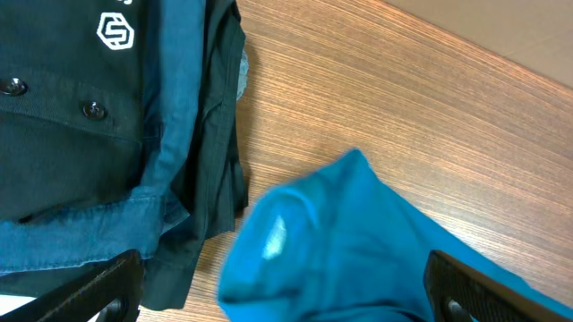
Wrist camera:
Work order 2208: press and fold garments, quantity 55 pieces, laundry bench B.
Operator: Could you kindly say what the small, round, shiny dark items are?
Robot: Buttons
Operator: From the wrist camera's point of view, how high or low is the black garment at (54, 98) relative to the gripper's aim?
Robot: Up 3.2cm
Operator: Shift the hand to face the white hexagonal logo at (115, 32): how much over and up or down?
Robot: Left 11.1cm and up 6.5cm
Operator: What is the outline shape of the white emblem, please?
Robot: A rounded hexagon
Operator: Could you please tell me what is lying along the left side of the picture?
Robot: It is a folded dark garment with blue parts.
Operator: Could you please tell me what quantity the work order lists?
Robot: 55 pieces
